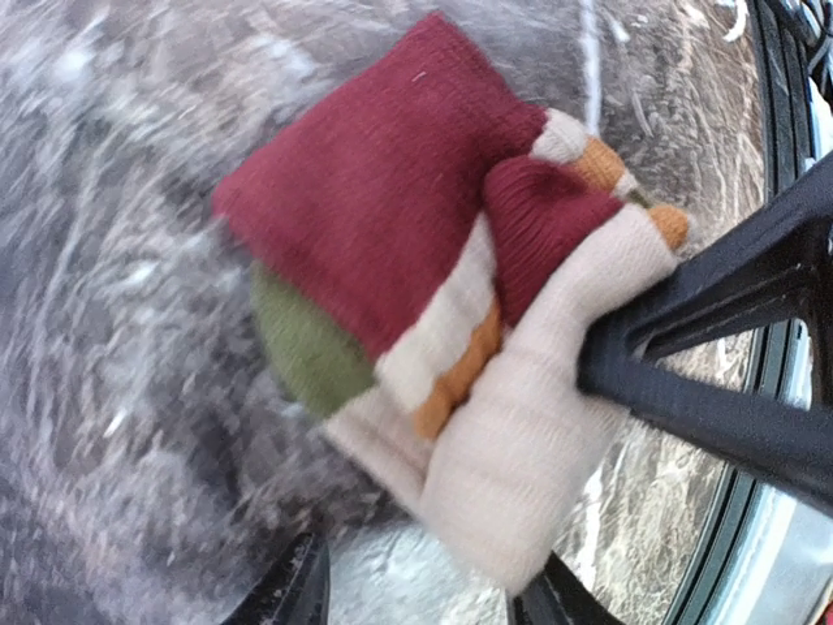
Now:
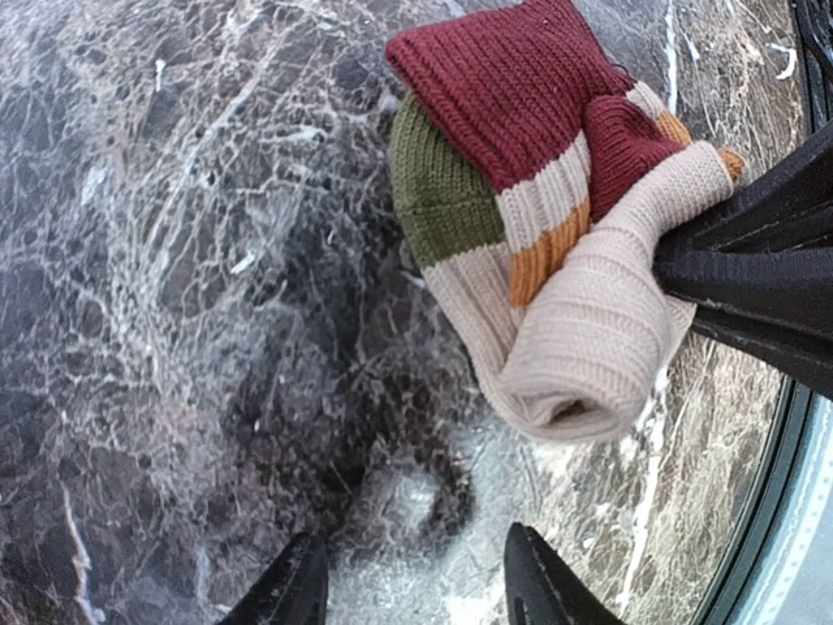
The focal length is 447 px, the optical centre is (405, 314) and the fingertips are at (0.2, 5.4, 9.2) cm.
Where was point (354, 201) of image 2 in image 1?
[209, 335]
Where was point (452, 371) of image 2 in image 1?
[345, 484]
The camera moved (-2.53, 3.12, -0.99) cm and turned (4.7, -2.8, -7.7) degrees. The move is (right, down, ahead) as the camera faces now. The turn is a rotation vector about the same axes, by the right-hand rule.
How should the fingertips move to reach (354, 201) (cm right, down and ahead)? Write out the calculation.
In image 1: (209, 335)
Lens distortion: small
With the camera's turn undone = (209, 335) rotated by (-4.7, 2.8, 7.7) degrees = (230, 346)
Disparity in y = 346 - 201 = 145 px
Pixels from centre = 346 - 314 = 32 px
Depth = (focal length * move down - pixels from centre * move ahead) / disparity = (447 * 3.12 - 32 * (-0.99)) / 145 = (1394.64 - (-31.68)) / 145 = 1426.32 / 145 = 9.8 cm
Right of the camera = (x - centre x) * depth / focal length = (354 - 405) * 9.8 / 447 = -1.1 cm
Down from the camera = (y - centre y) * depth / focal length = (201 - 314) * 9.8 / 447 = -2.5 cm
From the fingertips = (right, down, depth) - fingertips = (-1.1, -2.5, 9.8) - (0.2, 5.4, 9.2) = (-1.3, -7.9, 0.6) cm
Is that point where the fingertips would close? no
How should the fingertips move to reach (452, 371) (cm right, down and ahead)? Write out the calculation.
In image 1: (345, 484)
Lens distortion: small
With the camera's turn undone = (345, 484) rotated by (-4.7, 2.8, 7.7) degrees = (340, 517)
Disparity in y = 517 - 371 = 146 px
Pixels from centre = 517 - 314 = 203 px
Depth = (focal length * move down - pixels from centre * move ahead) / disparity = (447 * 3.12 - 203 * (-0.99)) / 146 = (1394.64 - (-200.97)) / 146 = 1595.61 / 146 = 10.9 cm
Right of the camera = (x - centre x) * depth / focal length = (452 - 405) * 10.9 / 447 = 1.1 cm
Down from the camera = (y - centre y) * depth / focal length = (371 - 314) * 10.9 / 447 = 1.4 cm
From the fingertips = (right, down, depth) - fingertips = (1.1, 1.4, 10.9) - (0.2, 5.4, 9.2) = (0.9, -4.0, 1.7) cm
Is that point where the fingertips would close? no
